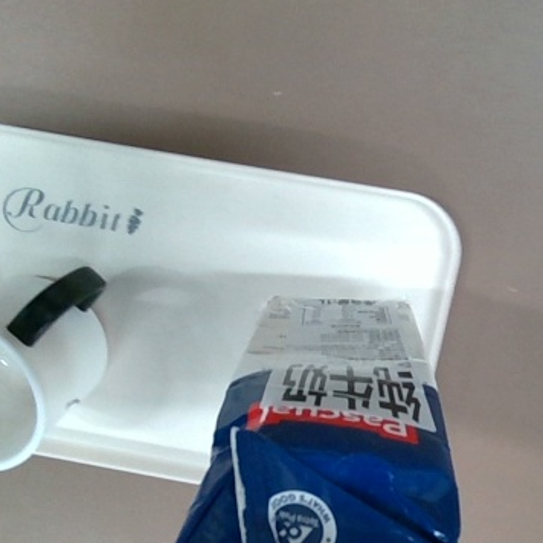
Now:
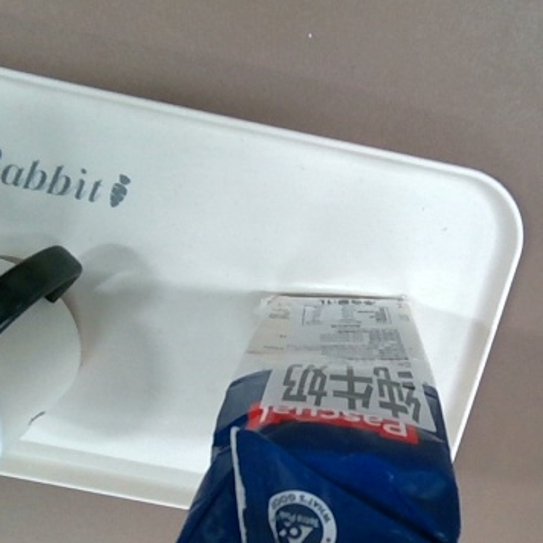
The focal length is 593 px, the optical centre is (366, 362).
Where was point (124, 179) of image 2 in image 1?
[138, 212]
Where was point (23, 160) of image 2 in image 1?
[60, 201]
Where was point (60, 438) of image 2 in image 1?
[93, 425]
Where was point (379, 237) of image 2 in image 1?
[342, 250]
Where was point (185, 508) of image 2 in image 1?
[196, 483]
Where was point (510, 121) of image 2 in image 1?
[442, 152]
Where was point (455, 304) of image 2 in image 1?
[409, 304]
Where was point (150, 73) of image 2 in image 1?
[155, 129]
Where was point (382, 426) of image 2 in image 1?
moved
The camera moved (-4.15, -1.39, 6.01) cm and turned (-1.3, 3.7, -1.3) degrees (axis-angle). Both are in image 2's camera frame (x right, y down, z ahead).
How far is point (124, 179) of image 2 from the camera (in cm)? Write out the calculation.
Same point in image 1: (138, 212)
Lens distortion: small
With the camera's turn undone = (138, 212) rotated by (1.3, -3.7, 1.3) degrees = (95, 187)
Shift in x = 95 - 124 = -29 px
Pixels from centre = 95 - 366 = -271 px
Depth = (focal length * move right - pixels from centre * move ahead) / shift = (593 * (-4.15) - (-271) * 6.01) / (-29) = (-2460.95 - (-1628.71)) / (-29) = -832.24 / (-29) = 28.7 cm
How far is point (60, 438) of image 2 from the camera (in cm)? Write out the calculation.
Same point in image 1: (93, 425)
Lens distortion: small
With the camera's turn undone = (93, 425) rotated by (1.3, -3.7, 1.3) degrees = (44, 406)
Shift in y = 406 - 438 = -32 px
Pixels from centre = 406 - 362 = 44 px
Depth = (focal length * move down - pixels from centre * move ahead) / shift = (593 * (-1.39) - 44 * 6.01) / (-32) = (-824.27 - 264.44) / (-32) = -1088.71 / (-32) = 34.0 cm
